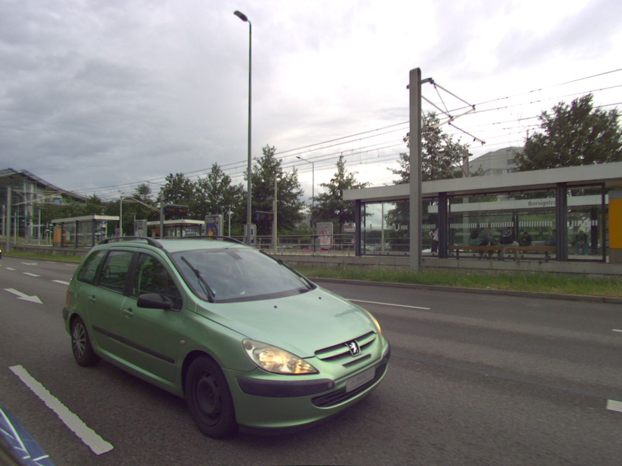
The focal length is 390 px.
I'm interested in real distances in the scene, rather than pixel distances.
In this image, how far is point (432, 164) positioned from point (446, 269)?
25.1 m

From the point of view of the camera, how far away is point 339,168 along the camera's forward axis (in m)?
46.8

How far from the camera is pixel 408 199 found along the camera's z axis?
47.1ft

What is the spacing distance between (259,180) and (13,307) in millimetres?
41214

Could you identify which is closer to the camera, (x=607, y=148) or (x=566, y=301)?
(x=566, y=301)

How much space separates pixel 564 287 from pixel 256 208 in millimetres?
41784

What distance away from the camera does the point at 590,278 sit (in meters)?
10.3

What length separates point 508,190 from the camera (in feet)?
40.0

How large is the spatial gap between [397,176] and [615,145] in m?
17.4

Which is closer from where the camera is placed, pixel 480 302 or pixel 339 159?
pixel 480 302

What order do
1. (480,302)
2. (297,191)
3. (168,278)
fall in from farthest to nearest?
(297,191), (480,302), (168,278)

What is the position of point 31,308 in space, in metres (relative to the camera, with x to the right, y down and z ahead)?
(-6.64, 1.74, 9.31)

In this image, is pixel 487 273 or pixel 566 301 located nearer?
pixel 566 301

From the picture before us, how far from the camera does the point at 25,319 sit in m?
7.92

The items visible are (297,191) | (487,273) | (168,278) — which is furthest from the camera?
(297,191)

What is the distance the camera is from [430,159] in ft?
127

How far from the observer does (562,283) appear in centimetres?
1003

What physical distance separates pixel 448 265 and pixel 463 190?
100 inches

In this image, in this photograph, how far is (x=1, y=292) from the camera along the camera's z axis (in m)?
12.4

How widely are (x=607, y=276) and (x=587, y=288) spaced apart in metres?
1.92

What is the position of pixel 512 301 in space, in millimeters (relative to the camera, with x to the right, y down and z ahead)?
(4544, 1513, 8689)

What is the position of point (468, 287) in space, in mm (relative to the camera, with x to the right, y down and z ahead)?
(4280, 1438, 10477)

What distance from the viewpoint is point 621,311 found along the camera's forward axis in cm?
734
